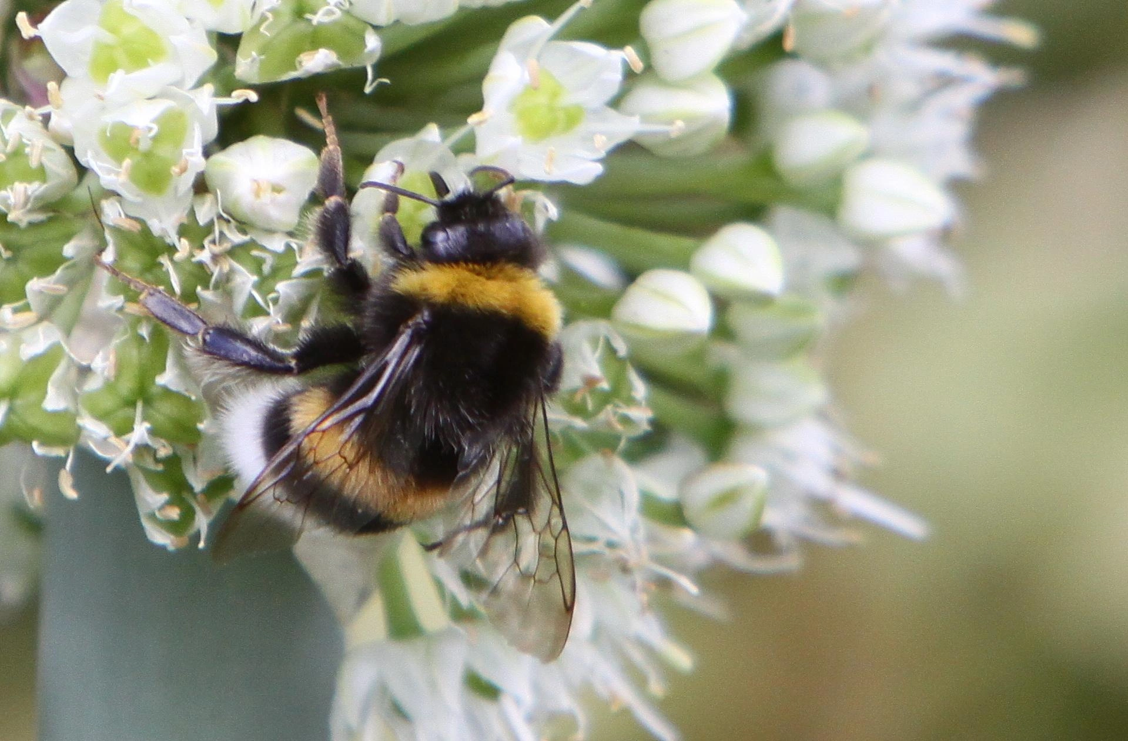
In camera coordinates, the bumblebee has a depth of 7.9 cm.
